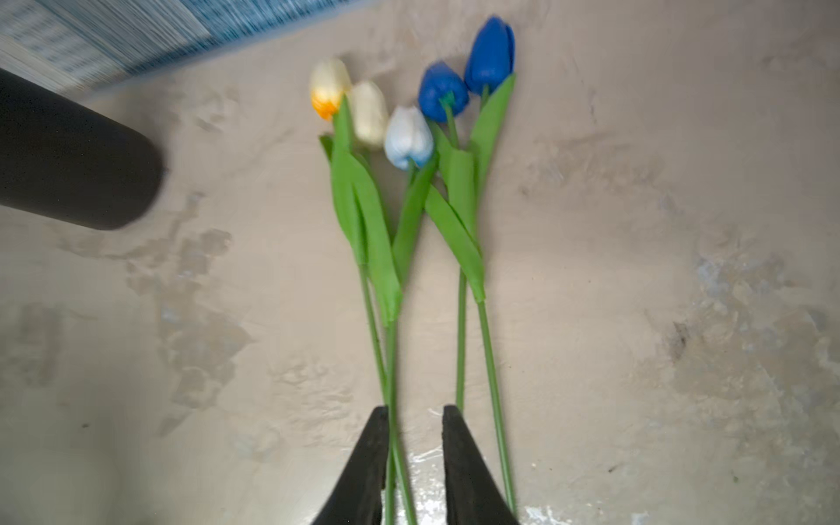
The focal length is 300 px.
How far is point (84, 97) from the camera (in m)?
0.360
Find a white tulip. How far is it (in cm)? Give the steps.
Position in the image: (409, 143)
Endpoints: (409, 107), (409, 160)
Span in the image = 160 - 107 = 53 px
Physical span ≈ 3.6 cm
Distance = focal length * physical span / span in the image = 300 * 3.6 / 53 = 20.4 cm
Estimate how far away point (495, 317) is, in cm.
20.5
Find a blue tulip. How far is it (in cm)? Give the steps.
Position in the image: (494, 46)
Endpoints: (472, 50), (513, 64)
Span in the image = sqrt((513 - 472)^2 + (64 - 50)^2) = 43 px
Physical span ≈ 3.0 cm
Distance = focal length * physical span / span in the image = 300 * 3.0 / 43 = 20.9 cm
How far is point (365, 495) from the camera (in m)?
0.062
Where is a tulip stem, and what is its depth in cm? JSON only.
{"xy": [482, 309], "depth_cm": 20.0}
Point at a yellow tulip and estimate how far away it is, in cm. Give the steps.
Position in the image: (330, 84)
Endpoints: (314, 108), (342, 62)
Span in the image = sqrt((342 - 314)^2 + (108 - 62)^2) = 54 px
Physical span ≈ 4.1 cm
Distance = focal length * physical span / span in the image = 300 * 4.1 / 54 = 22.8 cm
